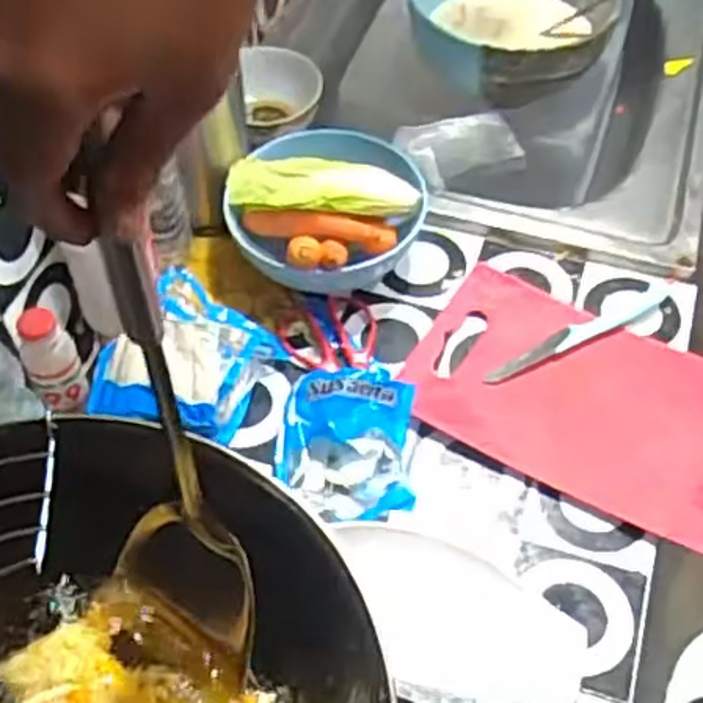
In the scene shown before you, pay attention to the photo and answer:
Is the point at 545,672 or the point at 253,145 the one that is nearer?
the point at 545,672

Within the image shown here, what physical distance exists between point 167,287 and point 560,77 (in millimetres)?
436

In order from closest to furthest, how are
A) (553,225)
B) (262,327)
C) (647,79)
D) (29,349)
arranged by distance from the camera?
(29,349), (262,327), (553,225), (647,79)

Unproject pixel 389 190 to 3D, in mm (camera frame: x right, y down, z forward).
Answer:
(34, -140, 783)

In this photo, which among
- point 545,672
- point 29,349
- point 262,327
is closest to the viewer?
point 545,672

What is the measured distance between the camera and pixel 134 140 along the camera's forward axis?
9.97 inches

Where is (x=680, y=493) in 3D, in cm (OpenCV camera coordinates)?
(25.3, 10.9, 67.4)

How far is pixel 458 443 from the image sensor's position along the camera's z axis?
27.90 inches

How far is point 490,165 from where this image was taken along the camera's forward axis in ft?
2.95

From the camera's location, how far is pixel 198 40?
246mm

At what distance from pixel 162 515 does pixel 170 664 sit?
0.245 feet

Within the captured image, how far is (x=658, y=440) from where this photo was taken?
0.71m

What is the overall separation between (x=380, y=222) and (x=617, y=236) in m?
0.24

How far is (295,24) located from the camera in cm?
111.5

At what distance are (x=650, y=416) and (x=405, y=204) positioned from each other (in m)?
0.28

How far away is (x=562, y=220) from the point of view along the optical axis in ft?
2.85

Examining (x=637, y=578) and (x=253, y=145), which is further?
(x=253, y=145)

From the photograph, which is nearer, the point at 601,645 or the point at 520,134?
the point at 601,645

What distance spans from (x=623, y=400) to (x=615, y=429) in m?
0.03

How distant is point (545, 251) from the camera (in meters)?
0.85

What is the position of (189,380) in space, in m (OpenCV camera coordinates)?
(-0.126, 0.023, 0.684)

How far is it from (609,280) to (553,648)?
1.182ft

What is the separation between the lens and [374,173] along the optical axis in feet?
2.59
